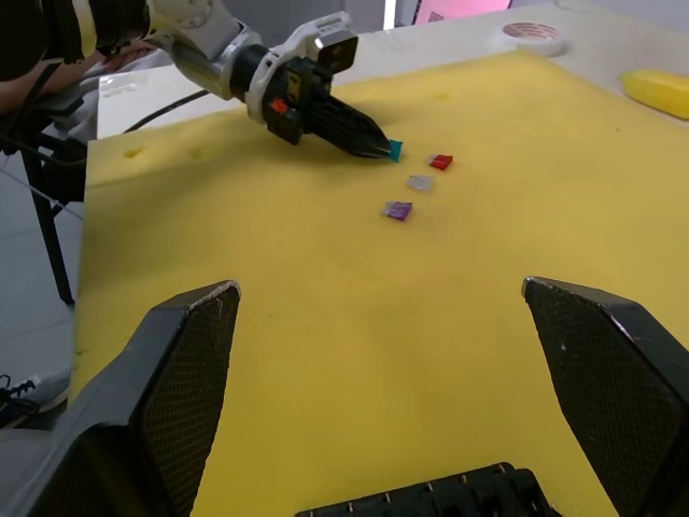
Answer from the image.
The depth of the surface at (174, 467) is 2.6 inches.
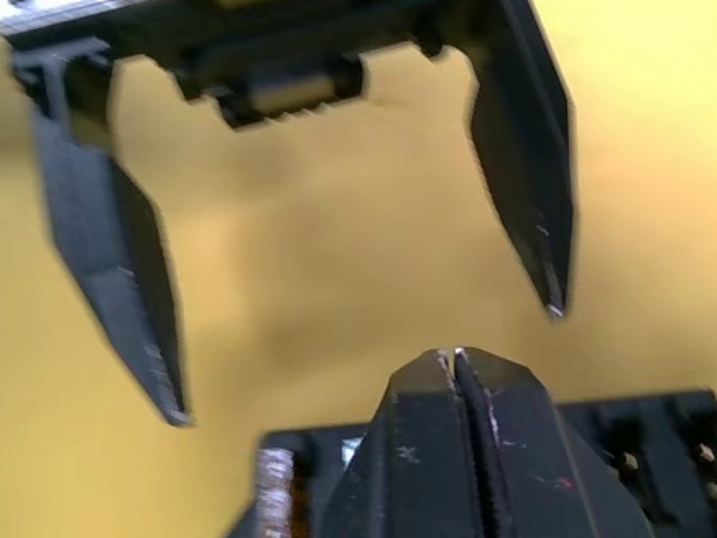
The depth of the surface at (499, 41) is 5.2 inches.
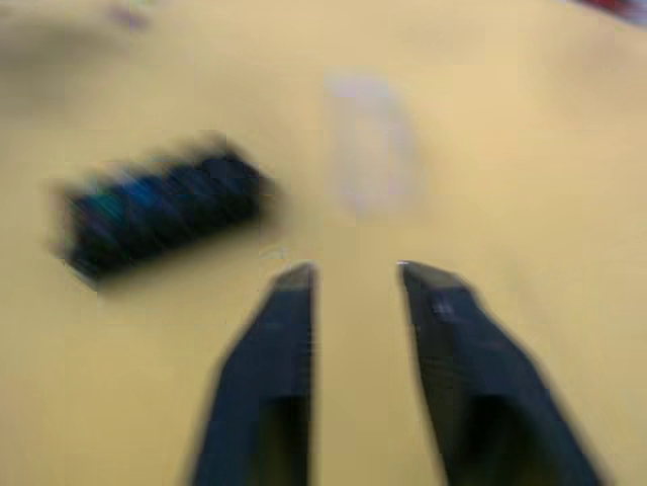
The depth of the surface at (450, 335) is 2.6 inches.
